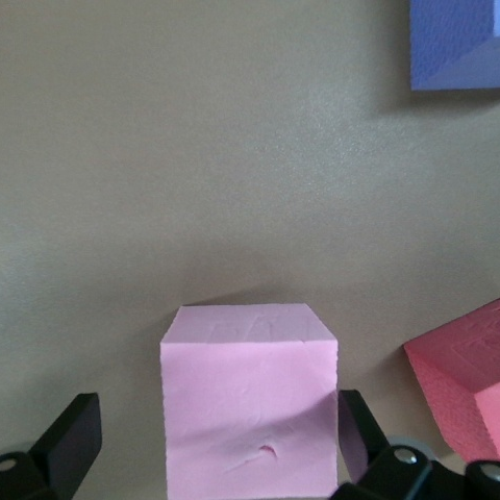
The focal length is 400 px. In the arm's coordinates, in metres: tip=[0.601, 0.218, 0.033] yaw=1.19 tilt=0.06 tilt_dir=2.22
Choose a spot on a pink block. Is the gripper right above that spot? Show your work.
Pink block: pixel (249, 370)
Going straight down, the gripper lands at: (219, 398)
Offset right in the picture ≈ 0.012 m
Offset up in the picture ≈ 0.019 m
Picture right, in the arm's axes = (cos(yaw), sin(yaw)) = (cos(1.19), sin(1.19)) = (0.372, 0.928)
Picture up, in the arm's axes = (-sin(yaw), cos(yaw)) = (-0.928, 0.372)
Move = offset right * picture right + offset up * picture up = 0.012 * (0.372, 0.928) + 0.019 * (-0.928, 0.372) = (-0.013, 0.018) m
Goal = tip + move = (0.601, 0.218) + (-0.013, 0.018) = (0.588, 0.236) m
Length of the move = sqrt((-0.013)^2 + 0.018^2) = 0.022 m
Lined up (within 0.02 m)? 0.022 >= 0.02, so no
